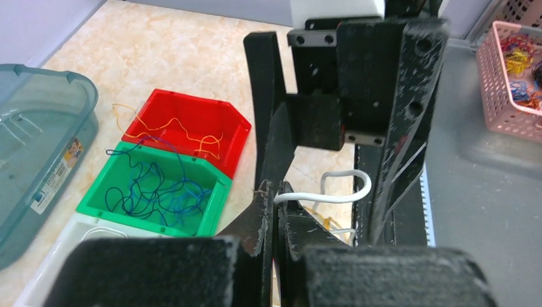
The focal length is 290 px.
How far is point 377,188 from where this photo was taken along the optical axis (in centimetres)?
15.7

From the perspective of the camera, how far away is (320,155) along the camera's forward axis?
0.541 meters

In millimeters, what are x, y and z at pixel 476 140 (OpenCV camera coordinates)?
(420, -26, 569)

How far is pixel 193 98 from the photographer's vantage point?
0.502 m

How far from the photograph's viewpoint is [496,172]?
529 mm

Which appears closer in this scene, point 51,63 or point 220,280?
point 220,280

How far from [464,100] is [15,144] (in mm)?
916

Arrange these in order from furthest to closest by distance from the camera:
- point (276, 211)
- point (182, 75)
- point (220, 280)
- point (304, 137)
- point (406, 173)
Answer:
1. point (182, 75)
2. point (304, 137)
3. point (406, 173)
4. point (276, 211)
5. point (220, 280)

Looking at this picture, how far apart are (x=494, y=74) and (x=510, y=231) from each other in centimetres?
33.9

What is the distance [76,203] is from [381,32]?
0.516 m

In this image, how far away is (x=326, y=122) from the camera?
0.703 feet

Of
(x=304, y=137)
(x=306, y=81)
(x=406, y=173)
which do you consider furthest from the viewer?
(x=304, y=137)

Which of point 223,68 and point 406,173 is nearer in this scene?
point 406,173

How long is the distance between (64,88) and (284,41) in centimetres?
48.9

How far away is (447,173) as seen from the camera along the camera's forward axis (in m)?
0.525

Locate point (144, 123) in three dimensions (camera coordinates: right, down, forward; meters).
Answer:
(-0.213, -0.051, 0.485)

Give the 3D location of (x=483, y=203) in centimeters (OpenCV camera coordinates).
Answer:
(37.5, 8.8, 49.2)

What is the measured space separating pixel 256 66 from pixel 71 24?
2.528 feet

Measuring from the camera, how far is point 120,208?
431mm

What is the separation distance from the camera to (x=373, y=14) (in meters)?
0.161

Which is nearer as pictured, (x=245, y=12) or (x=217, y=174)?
(x=217, y=174)

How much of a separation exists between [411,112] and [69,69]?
740 mm

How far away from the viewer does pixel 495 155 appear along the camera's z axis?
1.803 ft
